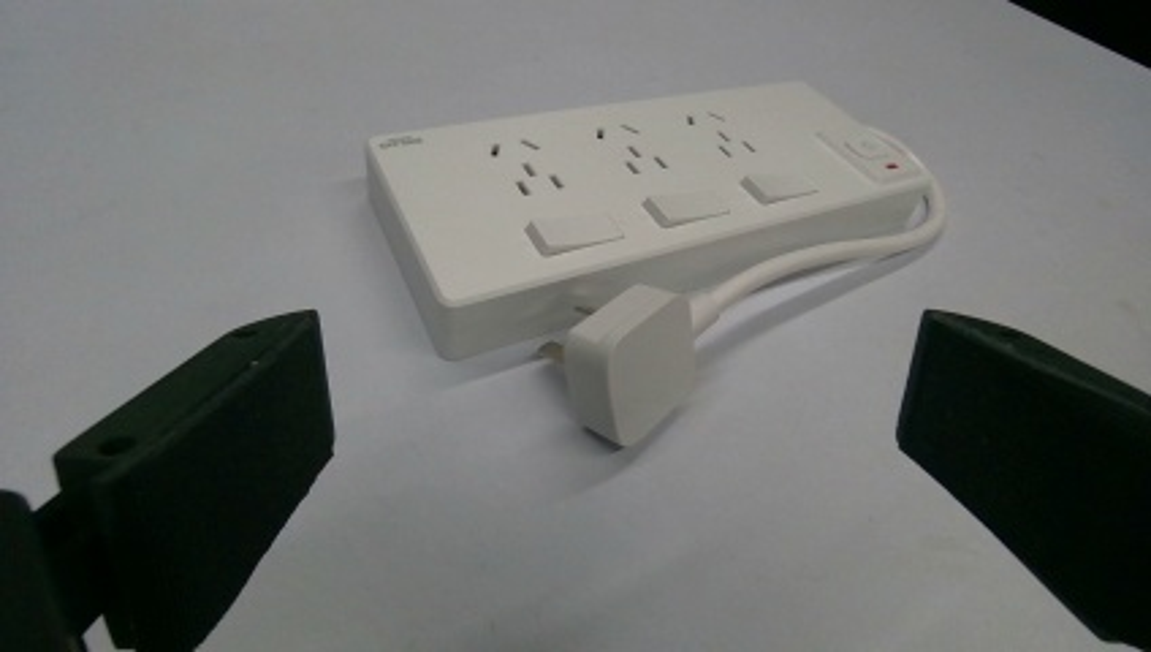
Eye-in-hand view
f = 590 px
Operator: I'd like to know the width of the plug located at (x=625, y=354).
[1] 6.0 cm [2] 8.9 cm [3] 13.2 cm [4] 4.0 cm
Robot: 4
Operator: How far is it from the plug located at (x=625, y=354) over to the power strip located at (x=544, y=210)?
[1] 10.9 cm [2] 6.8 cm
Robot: 2
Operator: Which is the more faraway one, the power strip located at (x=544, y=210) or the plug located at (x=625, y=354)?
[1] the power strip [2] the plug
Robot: 1
